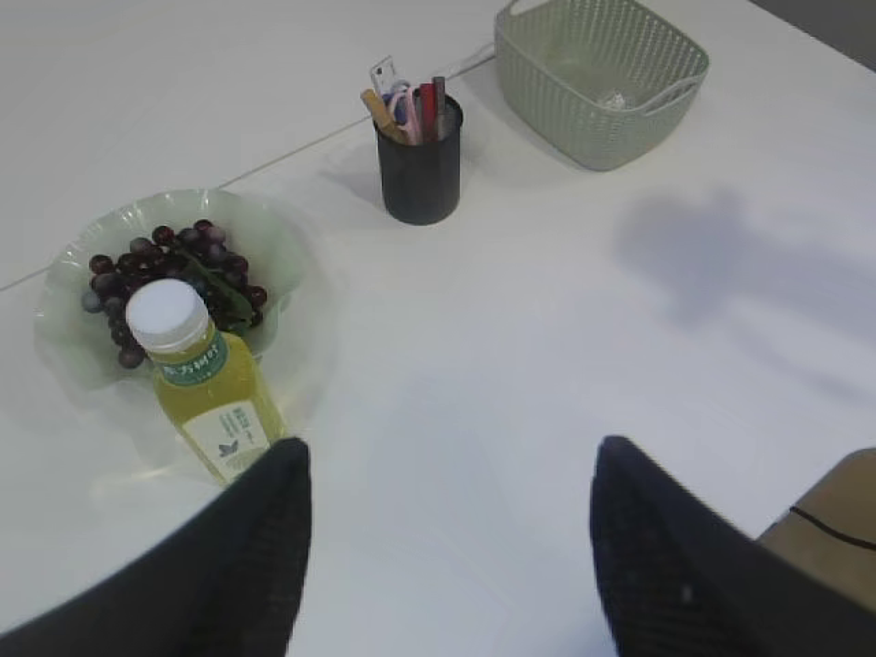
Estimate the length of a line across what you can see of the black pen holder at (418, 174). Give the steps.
True size ≈ 7.7 cm
Edges: (379, 166), (459, 158)
Size in pixels = √((459 - 379)² + (166 - 158)²) = 80 px
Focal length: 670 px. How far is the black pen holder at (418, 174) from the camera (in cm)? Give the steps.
Depth = focal length · true size / size in pixels = 670 · 7.7 / 80 = 64.5 cm
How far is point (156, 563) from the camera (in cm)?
7.9
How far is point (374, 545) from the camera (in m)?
0.499
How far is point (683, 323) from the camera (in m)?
0.601
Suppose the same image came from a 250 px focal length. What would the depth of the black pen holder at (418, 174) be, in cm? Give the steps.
Depth = focal length · true size / size in pixels = 250 · 7.7 / 80 = 24.1 cm
